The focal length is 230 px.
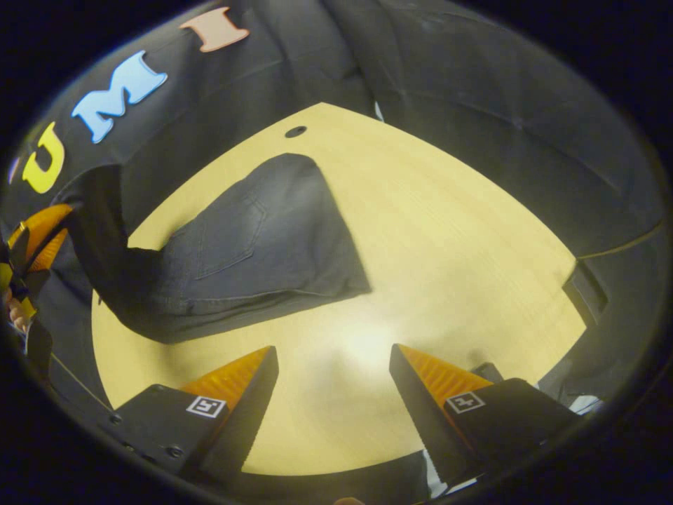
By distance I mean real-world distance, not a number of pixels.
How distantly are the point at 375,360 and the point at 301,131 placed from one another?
51.3 cm

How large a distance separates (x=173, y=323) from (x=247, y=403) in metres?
0.268

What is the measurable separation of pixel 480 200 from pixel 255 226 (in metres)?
0.286

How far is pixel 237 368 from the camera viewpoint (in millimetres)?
102

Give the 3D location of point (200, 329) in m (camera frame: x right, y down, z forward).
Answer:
(-0.188, 0.119, 0.251)

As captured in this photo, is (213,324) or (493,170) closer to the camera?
(213,324)

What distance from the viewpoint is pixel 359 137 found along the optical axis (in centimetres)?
36.8

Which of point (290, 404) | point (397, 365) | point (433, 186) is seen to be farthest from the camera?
point (433, 186)

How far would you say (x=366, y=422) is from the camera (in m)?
0.154

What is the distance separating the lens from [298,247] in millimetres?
227

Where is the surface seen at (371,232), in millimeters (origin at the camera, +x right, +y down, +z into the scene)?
(41, -27, 259)

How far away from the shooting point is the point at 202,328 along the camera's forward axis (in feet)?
0.822

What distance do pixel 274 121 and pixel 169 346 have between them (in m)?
0.734

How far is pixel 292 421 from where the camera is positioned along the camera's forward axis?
170 millimetres

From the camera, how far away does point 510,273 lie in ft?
0.605

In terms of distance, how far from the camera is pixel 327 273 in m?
0.208

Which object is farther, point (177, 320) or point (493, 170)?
point (493, 170)

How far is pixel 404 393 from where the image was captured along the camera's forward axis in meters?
0.104

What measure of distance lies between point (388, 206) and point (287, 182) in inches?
5.43

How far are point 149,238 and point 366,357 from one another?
58.2 cm

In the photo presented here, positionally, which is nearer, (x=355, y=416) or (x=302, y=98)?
(x=355, y=416)

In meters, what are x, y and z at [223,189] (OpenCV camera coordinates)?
(-0.232, -0.148, 0.404)

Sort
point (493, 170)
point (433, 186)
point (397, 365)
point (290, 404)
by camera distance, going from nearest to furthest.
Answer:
point (397, 365), point (290, 404), point (433, 186), point (493, 170)
